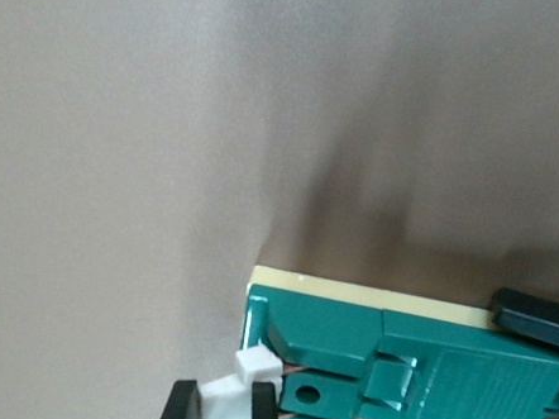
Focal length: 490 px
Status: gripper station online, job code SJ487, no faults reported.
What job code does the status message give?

SJ487

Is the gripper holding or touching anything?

It appears to have a small white, block-like part between its dark fingers.

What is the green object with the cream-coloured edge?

It looks like a moulded plastic housing for some kind of device, though its exact purpose isn't clear.

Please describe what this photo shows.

A green plastic device with a cream-coloured edge sits in the lower right, with a black piece on its right side. Two dark gripper fingers and a small white part are at the bottom of the view. The rest is a plain greyish-beige surface with soft shadows.

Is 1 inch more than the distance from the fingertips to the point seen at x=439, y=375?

no

